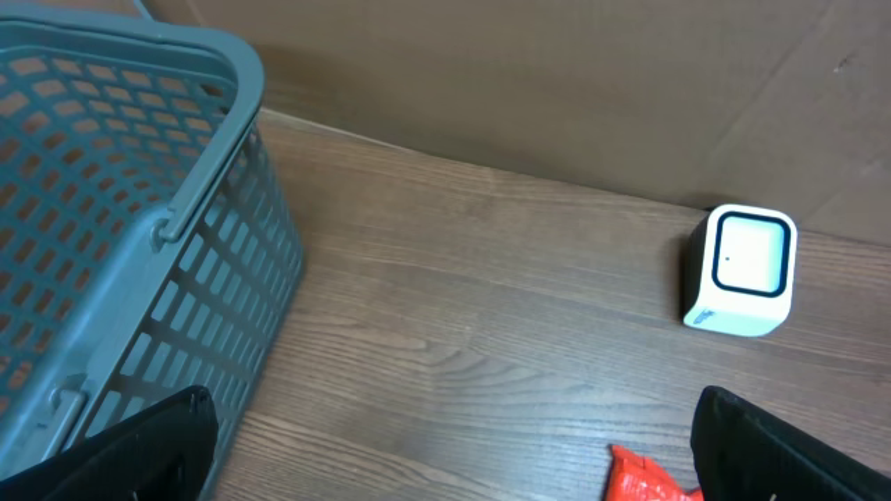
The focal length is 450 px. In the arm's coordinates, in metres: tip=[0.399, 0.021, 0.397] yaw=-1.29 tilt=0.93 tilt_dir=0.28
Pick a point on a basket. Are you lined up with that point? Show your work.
Basket: at (153, 251)
Where the gripper would land if lowered vertically: (446, 470)
Gap right in the picture ≈ -0.175 m
Gap up in the picture ≈ 0.110 m
Picture right, in the arm's axes = (cos(yaw), sin(yaw)) = (cos(-1.29), sin(-1.29)) = (0.277, -0.961)
Picture up, in the arm's axes = (-sin(yaw), cos(yaw)) = (0.961, 0.277)
Move = gap right × picture right + gap up × picture up = -0.175 × (0.277, -0.961) + 0.110 × (0.961, 0.277) = (0.057, 0.199) m
Target = tip + move = (0.399, 0.021) + (0.057, 0.199) = (0.456, 0.220) m
Distance to move = √(0.057² + 0.199²) = 0.207 m
Lined up (within 0.02 m)? 0.207 ≥ 0.02, so no
